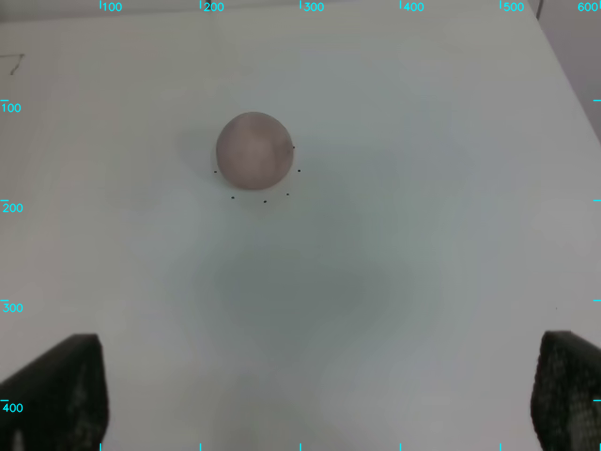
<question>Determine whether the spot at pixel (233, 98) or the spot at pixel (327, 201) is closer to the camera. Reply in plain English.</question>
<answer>Between the spot at pixel (327, 201) and the spot at pixel (233, 98), the nearer to the camera turns out to be the spot at pixel (327, 201).</answer>
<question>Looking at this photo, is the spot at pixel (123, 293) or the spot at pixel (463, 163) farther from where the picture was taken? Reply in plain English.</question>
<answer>Of the spot at pixel (123, 293) and the spot at pixel (463, 163), the one sitting further away is the spot at pixel (463, 163).</answer>
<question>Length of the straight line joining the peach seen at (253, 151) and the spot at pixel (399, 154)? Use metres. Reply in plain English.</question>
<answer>In the real scene, the peach seen at (253, 151) and the spot at pixel (399, 154) are separated by 0.151 m, point to point.</answer>
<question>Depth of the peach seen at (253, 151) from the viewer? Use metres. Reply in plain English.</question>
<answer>The depth of the peach seen at (253, 151) is 0.439 m.</answer>
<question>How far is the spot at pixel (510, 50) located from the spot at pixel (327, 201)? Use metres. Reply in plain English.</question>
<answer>From the spot at pixel (510, 50) to the spot at pixel (327, 201) it is 0.300 m.</answer>
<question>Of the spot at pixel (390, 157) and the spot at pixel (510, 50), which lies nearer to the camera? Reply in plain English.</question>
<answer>Of the spot at pixel (390, 157) and the spot at pixel (510, 50), nearest the camera position is the spot at pixel (390, 157).</answer>
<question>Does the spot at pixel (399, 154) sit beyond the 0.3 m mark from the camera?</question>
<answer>yes</answer>
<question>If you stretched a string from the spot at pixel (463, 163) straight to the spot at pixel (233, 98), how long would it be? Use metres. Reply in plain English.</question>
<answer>A straight line from the spot at pixel (463, 163) to the spot at pixel (233, 98) would be 0.237 m long.</answer>
